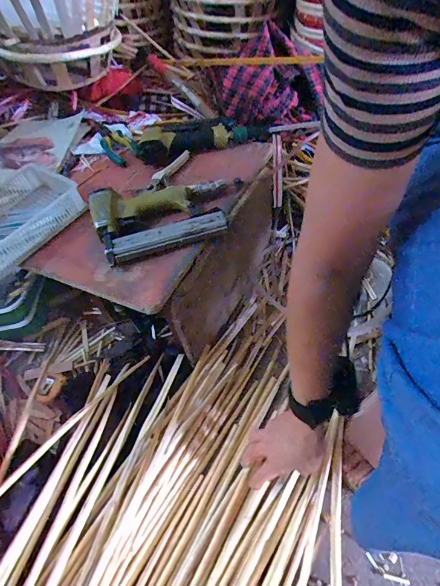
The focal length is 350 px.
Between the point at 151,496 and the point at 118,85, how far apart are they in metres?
0.902

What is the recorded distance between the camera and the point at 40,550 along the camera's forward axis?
479mm

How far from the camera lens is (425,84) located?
198mm

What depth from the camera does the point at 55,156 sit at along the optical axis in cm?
75.5

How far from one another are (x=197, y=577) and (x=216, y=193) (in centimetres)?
57.1

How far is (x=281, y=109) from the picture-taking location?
758 mm

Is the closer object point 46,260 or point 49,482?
point 49,482

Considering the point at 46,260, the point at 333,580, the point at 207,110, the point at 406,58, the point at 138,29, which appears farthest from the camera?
the point at 138,29

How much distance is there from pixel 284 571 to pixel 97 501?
278 millimetres

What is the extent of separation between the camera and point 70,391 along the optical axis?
26.07 inches

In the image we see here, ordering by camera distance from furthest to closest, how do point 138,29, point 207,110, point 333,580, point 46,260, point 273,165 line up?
point 138,29, point 207,110, point 273,165, point 46,260, point 333,580

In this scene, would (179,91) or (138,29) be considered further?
(138,29)

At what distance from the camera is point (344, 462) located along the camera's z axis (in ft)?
1.764

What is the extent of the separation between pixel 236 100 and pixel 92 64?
0.340 m

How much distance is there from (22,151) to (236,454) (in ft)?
2.532

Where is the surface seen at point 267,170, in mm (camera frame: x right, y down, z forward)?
(91, -234, 669)

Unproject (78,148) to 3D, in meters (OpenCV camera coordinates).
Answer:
(-0.314, -0.319, 0.773)

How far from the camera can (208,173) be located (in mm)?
661

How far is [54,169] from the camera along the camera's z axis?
71.8cm

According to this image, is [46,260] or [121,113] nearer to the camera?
[46,260]

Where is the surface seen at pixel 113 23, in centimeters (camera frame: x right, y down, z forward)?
(-24.5, -61.9, 80.3)

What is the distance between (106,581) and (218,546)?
0.156 meters

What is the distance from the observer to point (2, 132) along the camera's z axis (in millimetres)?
824
